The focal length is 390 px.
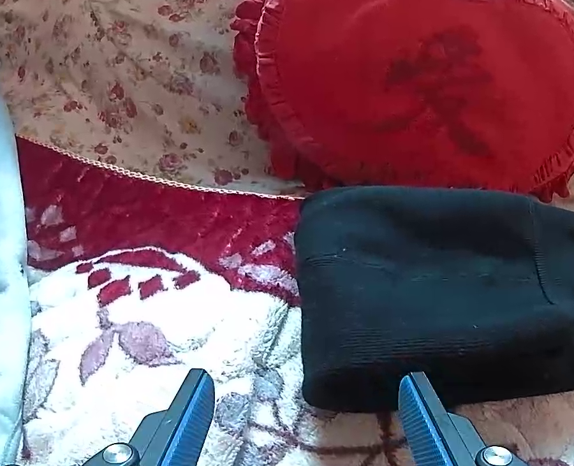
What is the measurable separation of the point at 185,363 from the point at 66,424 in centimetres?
9.0

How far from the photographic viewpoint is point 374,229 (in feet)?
0.77

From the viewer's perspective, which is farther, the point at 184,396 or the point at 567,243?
the point at 567,243

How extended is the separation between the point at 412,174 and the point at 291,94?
0.475ft

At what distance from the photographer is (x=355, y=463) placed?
173mm

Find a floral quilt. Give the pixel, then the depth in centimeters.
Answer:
[131, 29], 48.3 centimeters

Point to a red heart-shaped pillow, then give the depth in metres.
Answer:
(424, 74), 0.334 metres

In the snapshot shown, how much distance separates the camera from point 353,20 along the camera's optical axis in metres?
0.33

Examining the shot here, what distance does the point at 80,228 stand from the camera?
358 millimetres

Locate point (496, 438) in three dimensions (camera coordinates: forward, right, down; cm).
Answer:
(17.3, 11.7, 11.1)

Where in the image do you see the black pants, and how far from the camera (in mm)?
(438,289), 203 mm

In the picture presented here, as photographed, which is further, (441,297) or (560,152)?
(560,152)

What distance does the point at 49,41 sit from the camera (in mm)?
509

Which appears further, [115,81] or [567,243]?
[115,81]

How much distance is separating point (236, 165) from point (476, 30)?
0.32 m

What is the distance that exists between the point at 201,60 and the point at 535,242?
43.6 centimetres

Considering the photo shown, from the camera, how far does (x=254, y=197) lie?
1.242ft

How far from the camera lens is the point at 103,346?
24.3cm

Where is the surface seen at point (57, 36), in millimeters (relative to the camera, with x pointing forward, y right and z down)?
(502, -369, -332)

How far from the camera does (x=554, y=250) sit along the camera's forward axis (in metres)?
0.22
